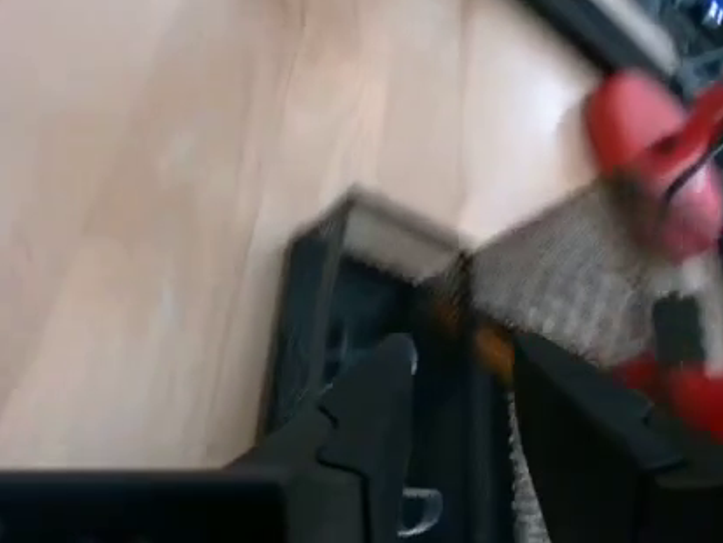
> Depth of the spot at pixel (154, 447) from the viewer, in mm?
151mm or so.
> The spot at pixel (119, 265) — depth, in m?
About 0.164m from the camera.
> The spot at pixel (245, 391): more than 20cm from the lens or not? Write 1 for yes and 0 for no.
0
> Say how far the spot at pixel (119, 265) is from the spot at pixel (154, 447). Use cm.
Around 5.1cm.
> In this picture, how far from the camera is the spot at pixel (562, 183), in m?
Maybe 0.334m.
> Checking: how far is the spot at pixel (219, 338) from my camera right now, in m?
Depth: 0.172m.
